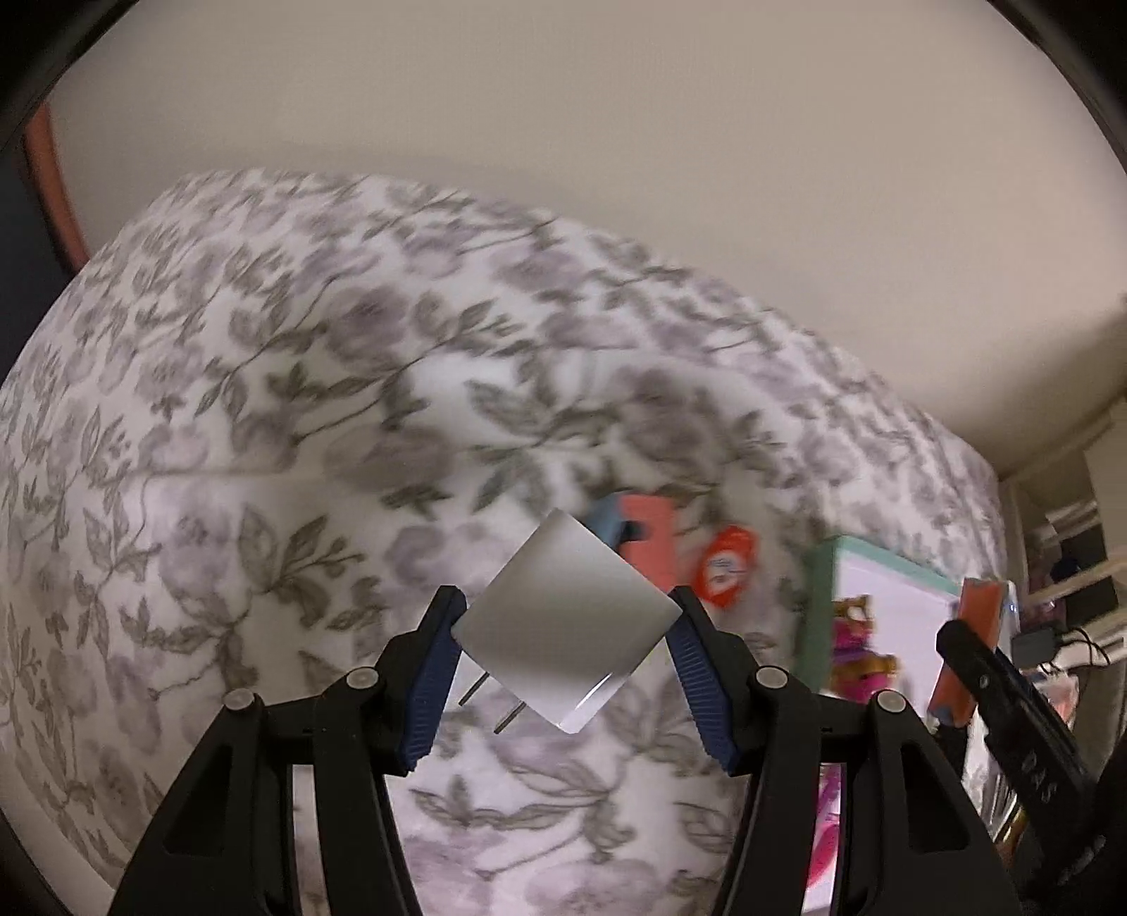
Not the length, the width: how wide is the white charger block? (Unit: cm) A rough figure will do. Digits only.
4

How far are the white charger block at pixel (569,618) and the floral blanket at pixel (307,402) from each other? (Unit: cm) A rough figure will do. Digits only.
23

